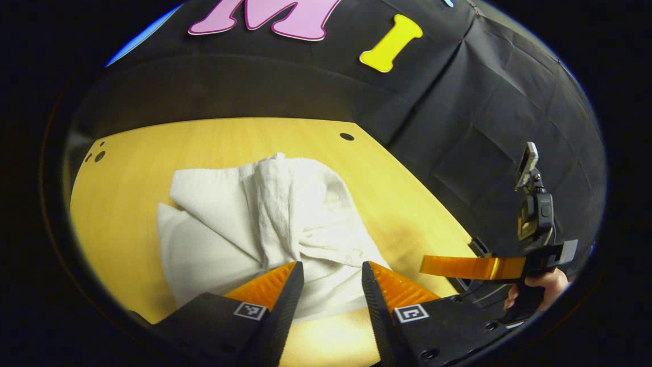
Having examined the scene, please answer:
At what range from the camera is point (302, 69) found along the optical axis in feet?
1.40

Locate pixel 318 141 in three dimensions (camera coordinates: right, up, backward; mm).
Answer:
(-25, 154, -569)

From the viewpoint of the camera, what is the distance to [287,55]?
0.35 m

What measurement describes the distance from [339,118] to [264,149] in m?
0.39

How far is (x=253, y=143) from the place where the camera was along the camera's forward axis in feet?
1.52

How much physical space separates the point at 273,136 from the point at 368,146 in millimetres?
348

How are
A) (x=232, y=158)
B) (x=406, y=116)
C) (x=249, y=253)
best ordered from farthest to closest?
(x=406, y=116), (x=232, y=158), (x=249, y=253)

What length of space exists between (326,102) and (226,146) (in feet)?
1.25

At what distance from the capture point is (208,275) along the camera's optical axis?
0.544 feet

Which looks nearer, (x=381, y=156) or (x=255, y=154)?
(x=255, y=154)

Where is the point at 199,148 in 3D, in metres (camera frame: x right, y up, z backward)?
(-0.332, 0.103, -0.384)

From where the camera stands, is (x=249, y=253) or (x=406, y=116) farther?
(x=406, y=116)

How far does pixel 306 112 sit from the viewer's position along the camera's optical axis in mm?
610

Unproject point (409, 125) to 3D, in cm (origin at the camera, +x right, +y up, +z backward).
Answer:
(41.0, 32.9, -79.1)

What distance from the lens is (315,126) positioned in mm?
642

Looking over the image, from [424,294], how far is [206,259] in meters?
0.24

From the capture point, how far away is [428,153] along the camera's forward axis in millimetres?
773

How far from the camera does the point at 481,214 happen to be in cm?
62.5

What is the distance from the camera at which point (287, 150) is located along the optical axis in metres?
0.48

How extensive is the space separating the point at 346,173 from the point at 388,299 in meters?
0.43

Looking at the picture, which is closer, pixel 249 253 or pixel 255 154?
pixel 249 253

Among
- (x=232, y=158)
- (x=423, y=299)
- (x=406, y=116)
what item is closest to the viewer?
(x=423, y=299)

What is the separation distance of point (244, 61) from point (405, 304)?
55.1cm
